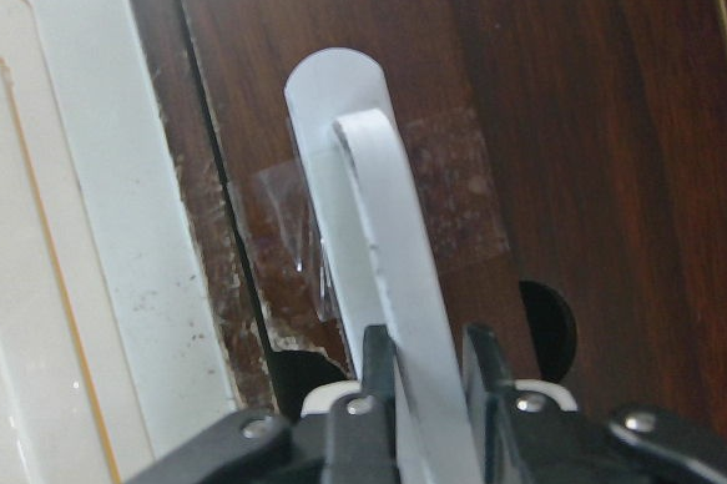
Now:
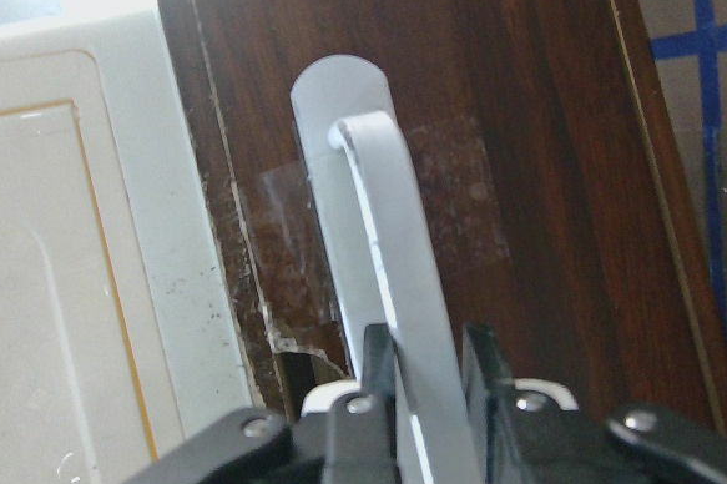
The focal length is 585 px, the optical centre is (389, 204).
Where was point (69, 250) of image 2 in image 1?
[6, 256]
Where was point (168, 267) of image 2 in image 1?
[136, 277]
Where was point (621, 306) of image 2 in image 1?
[705, 316]
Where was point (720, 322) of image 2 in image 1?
out of view
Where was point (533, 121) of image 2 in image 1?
[601, 84]
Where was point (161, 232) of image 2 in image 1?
[125, 232]
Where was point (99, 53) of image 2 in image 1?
out of view
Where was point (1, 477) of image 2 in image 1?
out of view
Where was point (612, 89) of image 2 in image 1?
[702, 41]
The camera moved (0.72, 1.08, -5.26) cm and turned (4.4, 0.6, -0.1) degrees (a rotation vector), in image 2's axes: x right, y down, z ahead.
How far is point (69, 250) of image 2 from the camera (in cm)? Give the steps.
Match in image 1: (6, 256)
Lens distortion: small
Without the rotation = (6, 256) rotated by (-4.4, -0.6, 0.1) degrees = (-7, 302)
Disparity in x = -7 − 69 = -76 px
Pixels from centre = -7 − 389 = -396 px
Depth = (focal length × move right − pixels from centre × move ahead) / disparity = (585 × 0.72 − (-396) × (-5.26)) / (-76) = (421.2 − 2082.96) / (-76) = -1661.76 / (-76) = 21.9 cm
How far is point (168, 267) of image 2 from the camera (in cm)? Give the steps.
Match in image 1: (136, 277)
Lens distortion: small
Without the rotation = (136, 277) rotated by (-4.4, -0.6, 0.1) degrees = (125, 323)
Disparity in y = 323 − 267 = 56 px
Pixels from centre = 323 − 204 = 119 px
Depth = (focal length × move down − pixels from centre × move ahead) / disparity = (585 × 1.08 − 119 × (-5.26)) / 56 = (631.8 − (-625.94)) / 56 = 1257.74 / 56 = 22.5 cm
